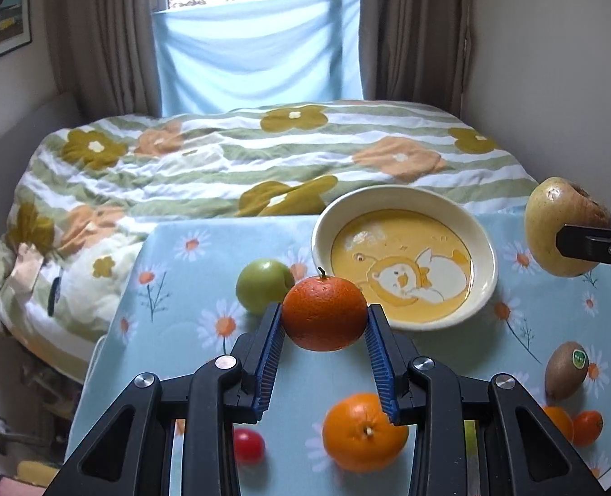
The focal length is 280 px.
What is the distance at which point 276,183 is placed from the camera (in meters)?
0.739

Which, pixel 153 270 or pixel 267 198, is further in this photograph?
pixel 267 198

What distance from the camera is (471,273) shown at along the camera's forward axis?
10.49 inches

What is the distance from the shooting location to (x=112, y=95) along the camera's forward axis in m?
1.034

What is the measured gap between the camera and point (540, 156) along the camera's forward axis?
2.426 feet

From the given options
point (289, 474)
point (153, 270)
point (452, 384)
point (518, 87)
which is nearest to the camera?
point (452, 384)

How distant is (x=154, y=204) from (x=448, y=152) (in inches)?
37.49

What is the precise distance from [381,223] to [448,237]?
3.43 inches

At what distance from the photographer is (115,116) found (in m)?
1.074

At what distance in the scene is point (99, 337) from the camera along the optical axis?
46.9cm

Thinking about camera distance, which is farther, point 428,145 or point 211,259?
point 428,145

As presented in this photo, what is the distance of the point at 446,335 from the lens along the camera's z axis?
233 millimetres

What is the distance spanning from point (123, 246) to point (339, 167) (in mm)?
639

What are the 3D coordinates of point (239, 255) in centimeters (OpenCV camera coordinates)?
(-7.8, 0.9, 32.4)

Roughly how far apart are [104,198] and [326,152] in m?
0.776

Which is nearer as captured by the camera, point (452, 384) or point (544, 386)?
point (452, 384)

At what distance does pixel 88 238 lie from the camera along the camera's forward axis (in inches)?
24.84

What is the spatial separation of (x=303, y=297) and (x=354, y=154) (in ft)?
2.603

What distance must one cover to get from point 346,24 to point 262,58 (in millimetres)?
483

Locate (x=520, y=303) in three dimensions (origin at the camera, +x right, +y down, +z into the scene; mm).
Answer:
(240, 66, 240)

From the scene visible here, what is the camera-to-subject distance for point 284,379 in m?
0.221

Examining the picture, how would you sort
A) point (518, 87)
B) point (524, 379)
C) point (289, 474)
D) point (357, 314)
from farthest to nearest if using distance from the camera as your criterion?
point (518, 87), point (524, 379), point (289, 474), point (357, 314)

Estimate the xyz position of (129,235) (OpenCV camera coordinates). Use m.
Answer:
(-0.485, -0.031, 0.656)
